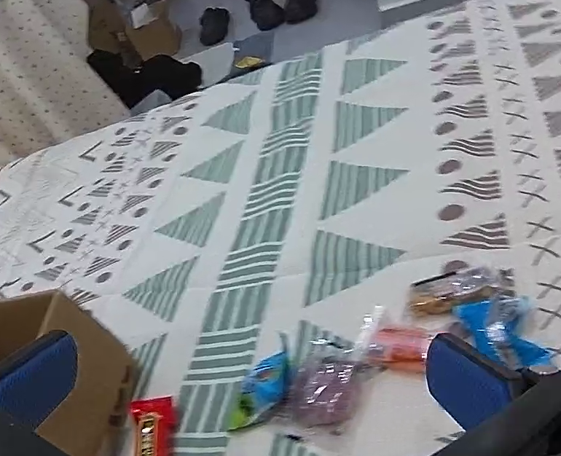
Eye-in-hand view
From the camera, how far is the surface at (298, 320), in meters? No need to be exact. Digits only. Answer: 0.36
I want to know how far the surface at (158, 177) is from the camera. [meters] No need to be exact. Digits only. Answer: 0.59
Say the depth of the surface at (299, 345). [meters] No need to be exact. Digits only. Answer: 0.35
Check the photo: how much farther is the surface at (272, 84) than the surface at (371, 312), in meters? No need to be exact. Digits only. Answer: 0.27
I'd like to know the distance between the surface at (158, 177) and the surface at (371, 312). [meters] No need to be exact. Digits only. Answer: 0.34
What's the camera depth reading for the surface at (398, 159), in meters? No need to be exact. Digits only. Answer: 0.43
